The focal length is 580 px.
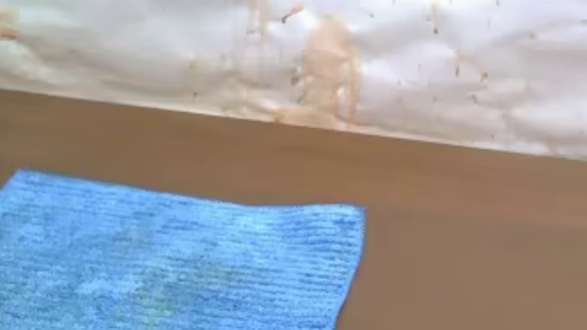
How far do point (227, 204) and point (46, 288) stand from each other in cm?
14.5

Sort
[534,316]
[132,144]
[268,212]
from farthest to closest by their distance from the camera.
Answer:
[132,144]
[268,212]
[534,316]

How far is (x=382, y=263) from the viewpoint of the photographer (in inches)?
16.20

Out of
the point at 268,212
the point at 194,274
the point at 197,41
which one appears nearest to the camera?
the point at 194,274

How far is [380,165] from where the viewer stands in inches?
21.74

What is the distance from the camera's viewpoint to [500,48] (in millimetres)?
558

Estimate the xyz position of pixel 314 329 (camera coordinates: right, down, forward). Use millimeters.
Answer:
(14, 100, 347)

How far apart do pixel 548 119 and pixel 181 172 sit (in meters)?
0.368

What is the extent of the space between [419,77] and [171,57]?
0.269 m

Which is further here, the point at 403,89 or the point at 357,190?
the point at 403,89

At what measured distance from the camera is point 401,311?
1.198 ft

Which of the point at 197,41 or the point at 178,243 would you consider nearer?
the point at 178,243

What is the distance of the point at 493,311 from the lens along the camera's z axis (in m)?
0.364

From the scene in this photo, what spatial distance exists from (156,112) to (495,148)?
0.368 m

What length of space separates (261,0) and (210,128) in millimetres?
141

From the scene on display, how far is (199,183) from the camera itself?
513mm

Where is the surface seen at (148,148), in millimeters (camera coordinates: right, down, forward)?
(-135, -15, 574)

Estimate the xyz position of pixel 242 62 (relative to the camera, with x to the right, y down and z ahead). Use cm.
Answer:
(-5.2, -10.8, 63.6)

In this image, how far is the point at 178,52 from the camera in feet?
2.129

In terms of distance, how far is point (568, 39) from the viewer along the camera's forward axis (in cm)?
53.8

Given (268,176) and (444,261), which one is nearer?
(444,261)

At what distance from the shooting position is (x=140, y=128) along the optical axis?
0.618 metres

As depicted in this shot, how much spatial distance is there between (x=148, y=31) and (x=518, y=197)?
422mm
